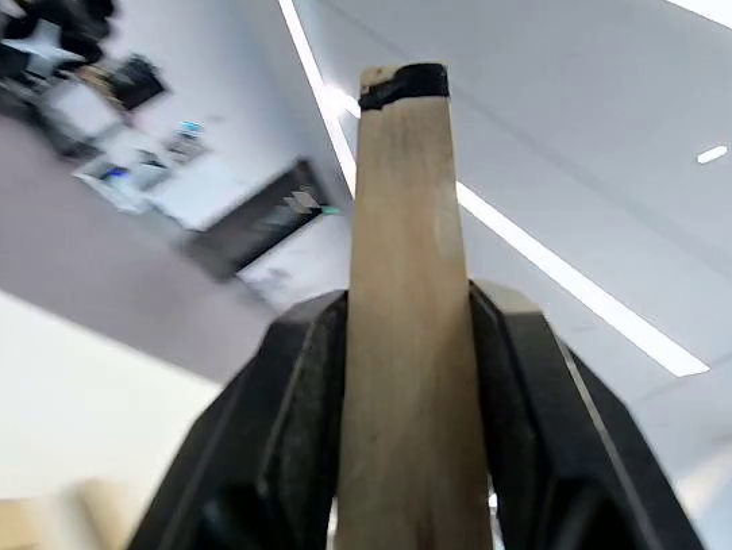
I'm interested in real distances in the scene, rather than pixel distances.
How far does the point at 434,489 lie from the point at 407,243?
2.04 inches

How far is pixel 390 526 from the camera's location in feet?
0.231

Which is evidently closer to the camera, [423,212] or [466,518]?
[466,518]

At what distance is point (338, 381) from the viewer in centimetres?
8.0

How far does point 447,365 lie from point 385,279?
0.024 m

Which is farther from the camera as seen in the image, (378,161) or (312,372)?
(378,161)

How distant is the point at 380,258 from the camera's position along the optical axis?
0.096m

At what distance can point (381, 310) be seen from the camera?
0.089m

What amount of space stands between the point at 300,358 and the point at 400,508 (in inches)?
1.27

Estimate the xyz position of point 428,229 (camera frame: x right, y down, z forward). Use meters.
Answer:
(0.015, -0.011, 0.097)

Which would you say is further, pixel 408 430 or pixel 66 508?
pixel 66 508

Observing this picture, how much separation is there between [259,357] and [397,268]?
0.039 meters

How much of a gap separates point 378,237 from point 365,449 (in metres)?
0.048

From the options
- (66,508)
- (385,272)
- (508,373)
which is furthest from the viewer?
(66,508)

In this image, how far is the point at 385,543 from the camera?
0.069 metres

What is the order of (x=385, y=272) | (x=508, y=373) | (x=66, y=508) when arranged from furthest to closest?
(x=66, y=508) > (x=385, y=272) > (x=508, y=373)

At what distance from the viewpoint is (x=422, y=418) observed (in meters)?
0.077

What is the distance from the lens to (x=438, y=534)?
0.069 m

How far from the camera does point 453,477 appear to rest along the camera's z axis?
0.071 metres

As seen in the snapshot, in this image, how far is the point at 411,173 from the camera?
10.6 centimetres

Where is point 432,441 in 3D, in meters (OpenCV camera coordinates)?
(0.012, 0.031, 0.075)

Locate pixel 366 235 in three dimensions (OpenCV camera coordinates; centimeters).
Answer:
(0.0, -1.0, 9.9)

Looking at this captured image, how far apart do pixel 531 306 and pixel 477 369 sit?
0.66 inches
